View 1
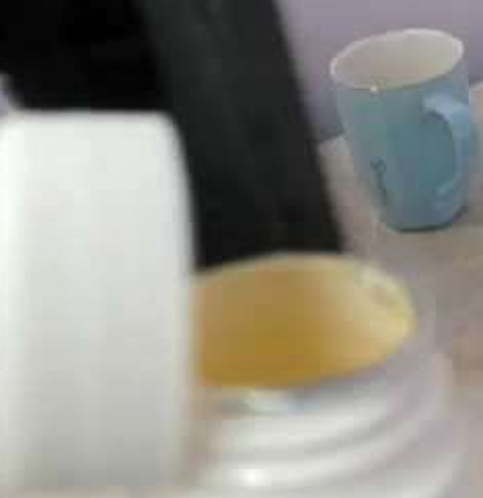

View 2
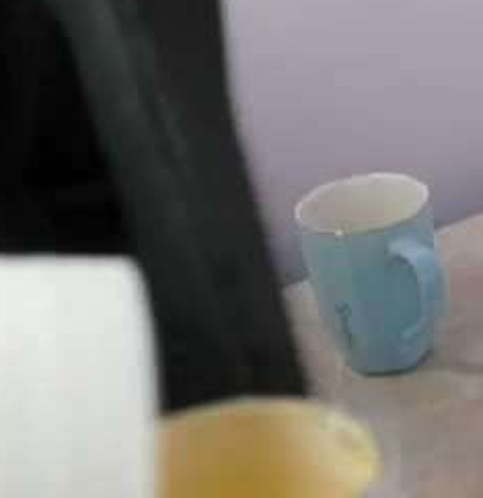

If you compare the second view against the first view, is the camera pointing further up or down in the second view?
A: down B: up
B
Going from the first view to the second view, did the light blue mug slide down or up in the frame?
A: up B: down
B
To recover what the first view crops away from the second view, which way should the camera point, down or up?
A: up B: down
A
